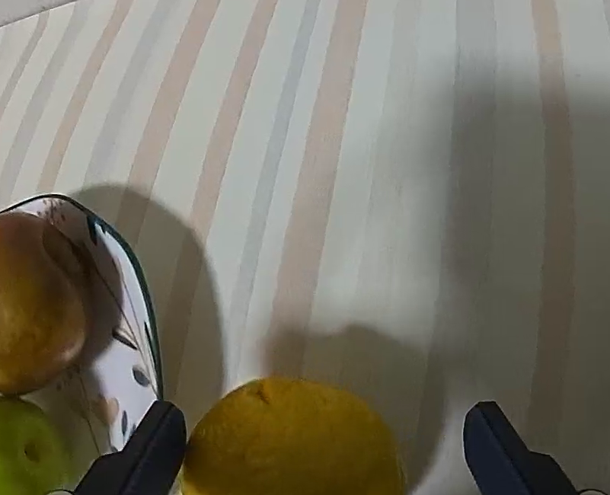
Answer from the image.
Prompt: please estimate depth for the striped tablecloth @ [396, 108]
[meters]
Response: 0.183 m

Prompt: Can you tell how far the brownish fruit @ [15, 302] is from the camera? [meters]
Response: 0.127 m

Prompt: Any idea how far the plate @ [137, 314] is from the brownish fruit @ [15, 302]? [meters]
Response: 0.043 m

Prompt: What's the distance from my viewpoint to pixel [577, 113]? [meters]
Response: 0.166 m

